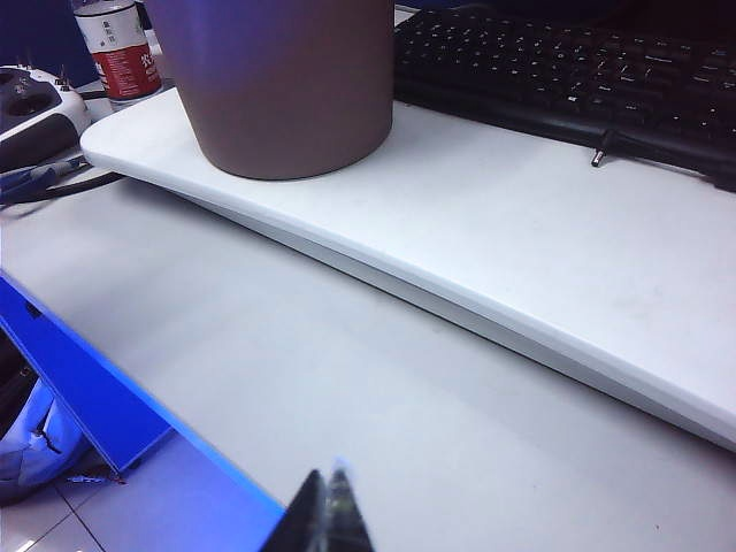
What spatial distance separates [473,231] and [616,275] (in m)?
0.089

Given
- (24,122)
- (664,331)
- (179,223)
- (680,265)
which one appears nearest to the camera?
(664,331)

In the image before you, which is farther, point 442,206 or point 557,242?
point 442,206

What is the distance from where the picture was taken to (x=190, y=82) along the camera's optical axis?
0.367 meters

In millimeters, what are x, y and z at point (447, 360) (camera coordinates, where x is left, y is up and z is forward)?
(-45, -53, 320)

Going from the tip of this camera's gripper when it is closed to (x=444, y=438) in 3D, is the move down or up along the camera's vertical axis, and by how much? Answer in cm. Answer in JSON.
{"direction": "down", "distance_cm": 5.1}

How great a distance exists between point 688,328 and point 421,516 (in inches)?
6.40

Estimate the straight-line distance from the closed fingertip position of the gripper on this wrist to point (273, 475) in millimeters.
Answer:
195

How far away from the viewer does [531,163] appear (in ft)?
1.287

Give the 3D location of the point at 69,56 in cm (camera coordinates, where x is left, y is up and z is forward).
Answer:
(42.8, 30.5, 73.6)

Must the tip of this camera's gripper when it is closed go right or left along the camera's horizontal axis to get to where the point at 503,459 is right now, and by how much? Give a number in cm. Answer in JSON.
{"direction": "right", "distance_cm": 7.5}

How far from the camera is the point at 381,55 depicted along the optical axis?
0.377 m

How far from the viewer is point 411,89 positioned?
1.579ft

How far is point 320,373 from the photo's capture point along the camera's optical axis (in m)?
0.320

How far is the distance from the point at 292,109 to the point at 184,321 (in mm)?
165

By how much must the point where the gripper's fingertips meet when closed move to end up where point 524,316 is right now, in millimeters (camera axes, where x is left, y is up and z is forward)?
(-90, 14, 185)

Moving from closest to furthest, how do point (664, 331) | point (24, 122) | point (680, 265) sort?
point (664, 331), point (680, 265), point (24, 122)

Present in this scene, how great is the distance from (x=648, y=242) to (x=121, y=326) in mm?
349

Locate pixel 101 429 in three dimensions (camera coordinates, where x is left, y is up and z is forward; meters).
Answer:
(0.542, -0.308, 1.045)

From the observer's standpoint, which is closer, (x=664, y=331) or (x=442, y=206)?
(x=664, y=331)

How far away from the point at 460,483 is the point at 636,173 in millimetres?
251

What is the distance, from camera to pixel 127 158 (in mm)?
447

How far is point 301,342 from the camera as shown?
1.118 ft

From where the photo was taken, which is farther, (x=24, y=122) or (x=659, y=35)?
(x=24, y=122)

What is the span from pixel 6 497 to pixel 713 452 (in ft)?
4.292

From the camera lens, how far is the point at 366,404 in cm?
30.1

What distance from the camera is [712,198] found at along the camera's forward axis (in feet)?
1.120
